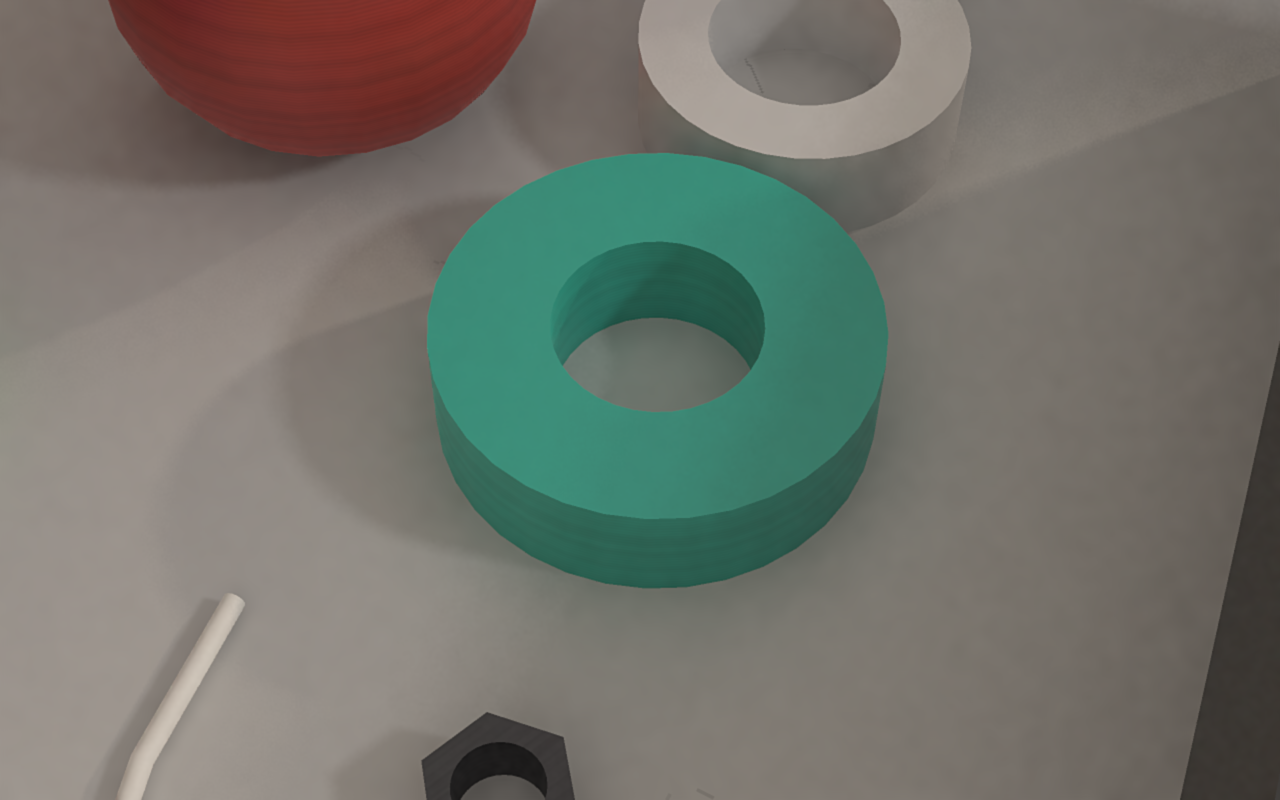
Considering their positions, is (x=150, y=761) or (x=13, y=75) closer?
(x=150, y=761)

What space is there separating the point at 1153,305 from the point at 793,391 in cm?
7.1

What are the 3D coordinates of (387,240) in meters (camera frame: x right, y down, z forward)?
(-0.042, -0.026, 0.342)

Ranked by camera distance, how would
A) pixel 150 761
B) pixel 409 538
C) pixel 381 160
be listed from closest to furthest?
pixel 150 761 < pixel 409 538 < pixel 381 160

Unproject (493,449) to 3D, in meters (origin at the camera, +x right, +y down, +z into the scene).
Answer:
(-0.021, 0.007, 0.295)

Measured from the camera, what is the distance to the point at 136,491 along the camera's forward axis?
313mm

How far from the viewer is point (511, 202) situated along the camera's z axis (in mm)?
322

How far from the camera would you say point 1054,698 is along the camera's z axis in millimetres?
293

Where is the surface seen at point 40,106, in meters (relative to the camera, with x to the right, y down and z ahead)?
(-0.104, -0.051, 0.359)

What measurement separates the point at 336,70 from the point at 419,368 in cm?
4.8

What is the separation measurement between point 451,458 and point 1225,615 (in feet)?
0.38

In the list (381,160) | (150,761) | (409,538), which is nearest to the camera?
(150,761)

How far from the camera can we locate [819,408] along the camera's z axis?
299mm

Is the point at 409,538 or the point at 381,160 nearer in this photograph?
the point at 409,538

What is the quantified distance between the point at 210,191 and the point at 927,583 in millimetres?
137

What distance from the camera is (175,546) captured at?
30.7 centimetres

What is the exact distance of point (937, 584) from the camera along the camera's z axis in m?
0.30

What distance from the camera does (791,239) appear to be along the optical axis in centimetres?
31.8

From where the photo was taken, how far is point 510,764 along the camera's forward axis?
11.15 inches

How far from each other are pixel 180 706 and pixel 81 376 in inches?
2.50

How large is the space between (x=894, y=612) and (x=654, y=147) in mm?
93

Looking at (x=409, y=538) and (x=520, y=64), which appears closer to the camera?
(x=409, y=538)

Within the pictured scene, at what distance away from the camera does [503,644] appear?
0.978 ft
